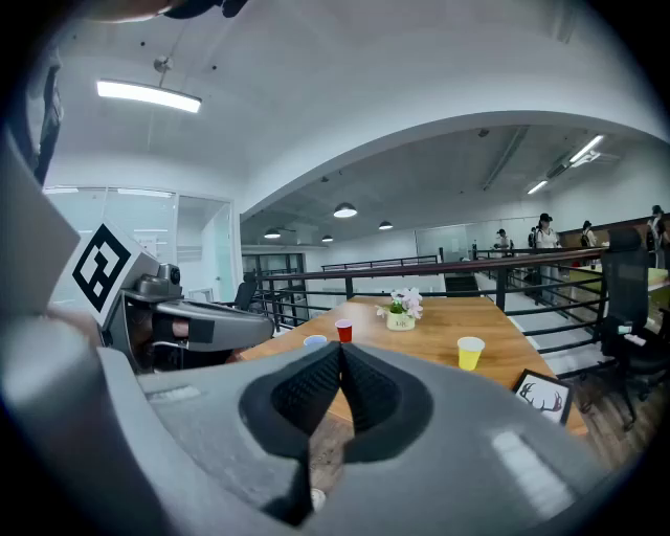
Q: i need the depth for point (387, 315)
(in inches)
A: about 27.5 inches
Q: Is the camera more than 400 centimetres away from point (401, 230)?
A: yes
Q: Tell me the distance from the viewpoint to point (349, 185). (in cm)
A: about 441.2 centimetres
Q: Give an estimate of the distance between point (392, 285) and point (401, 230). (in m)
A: about 2.182 metres
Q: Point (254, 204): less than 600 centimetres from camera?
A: yes
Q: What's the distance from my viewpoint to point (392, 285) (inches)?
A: about 238.6 inches
